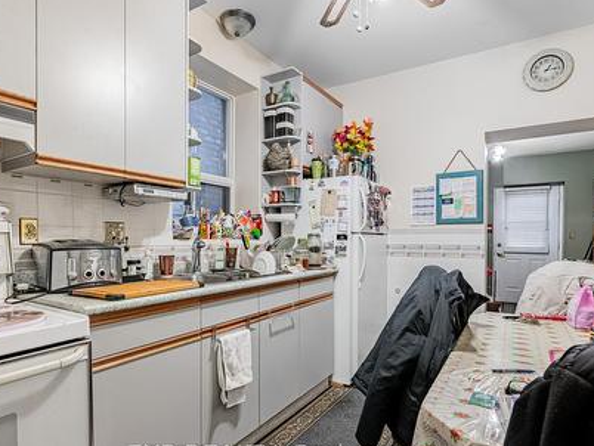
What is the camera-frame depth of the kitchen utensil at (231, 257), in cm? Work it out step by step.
Opposite edges: (231, 247), (231, 269)
Real size across the line of sight ≈ 14.8 cm
Size in the image = 269 − 247 = 22 px
Focal length ≈ 370 px
Distance = focal length × real size ÷ size in the image = 370 × 14.8 ÷ 22 = 248.9 cm
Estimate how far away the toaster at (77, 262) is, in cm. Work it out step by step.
Opposite edges: (35, 268), (122, 257)
Real size across the line of sight ≈ 37.5 cm
Size in the image = √((122 − 35)² + (268 − 257)²) = 88 px
Distance = focal length × real size ÷ size in the image = 370 × 37.5 ÷ 88 = 157.7 cm
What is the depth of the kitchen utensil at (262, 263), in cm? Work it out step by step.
Opposite edges: (251, 264), (276, 264)
Real size across the line of sight ≈ 15.6 cm
Size in the image = 276 − 251 = 25 px
Distance = focal length × real size ÷ size in the image = 370 × 15.6 ÷ 25 = 230.9 cm
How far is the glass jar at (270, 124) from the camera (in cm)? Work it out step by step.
Opposite edges: (269, 110), (269, 138)
Real size across the line of sight ≈ 23.4 cm
Size in the image = 138 − 110 = 28 px
Distance = focal length × real size ÷ size in the image = 370 × 23.4 ÷ 28 = 309.2 cm
